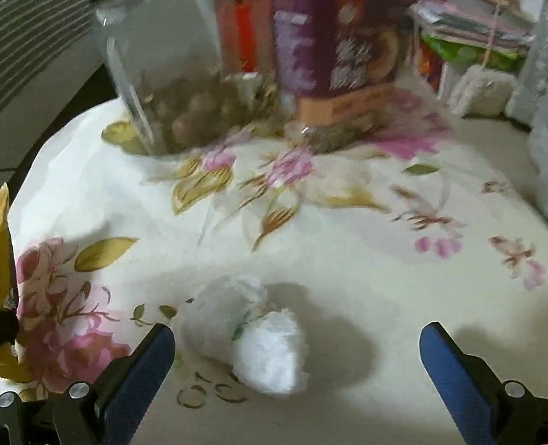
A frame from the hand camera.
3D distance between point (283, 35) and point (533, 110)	32.1 in.
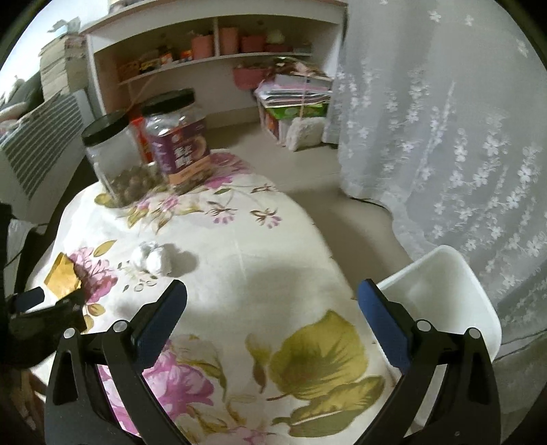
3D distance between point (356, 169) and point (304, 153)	14.2 in.
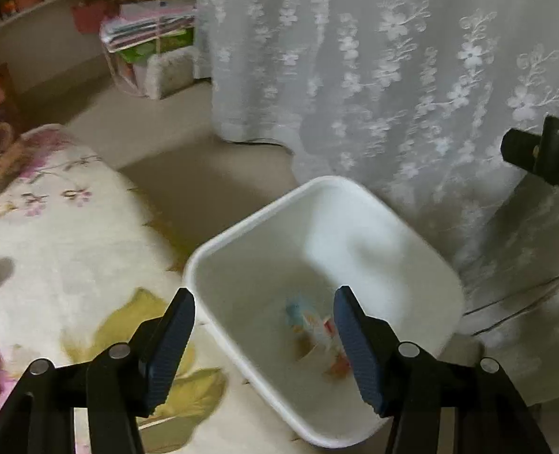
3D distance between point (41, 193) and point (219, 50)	17.9 in.
